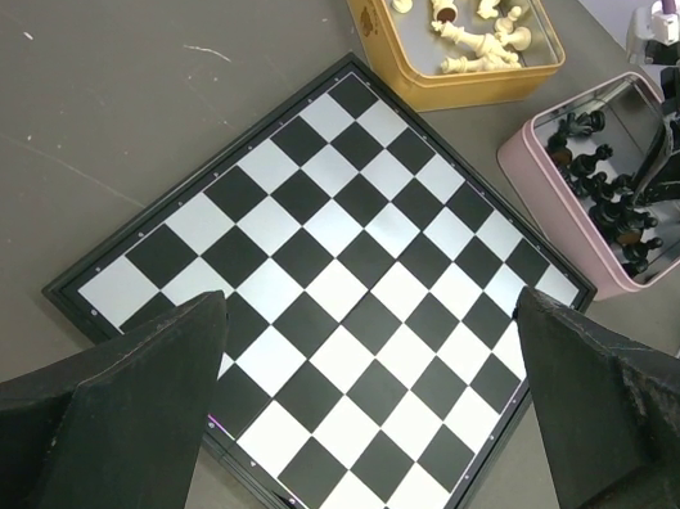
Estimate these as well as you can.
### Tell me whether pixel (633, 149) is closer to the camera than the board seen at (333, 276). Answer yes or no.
No

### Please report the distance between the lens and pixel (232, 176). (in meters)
Around 0.388 m

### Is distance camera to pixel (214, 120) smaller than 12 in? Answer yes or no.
No

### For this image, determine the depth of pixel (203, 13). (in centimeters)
Around 44.7 cm

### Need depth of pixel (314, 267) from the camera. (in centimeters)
Around 38.4 cm

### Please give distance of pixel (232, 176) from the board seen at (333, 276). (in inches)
Around 4.3 in

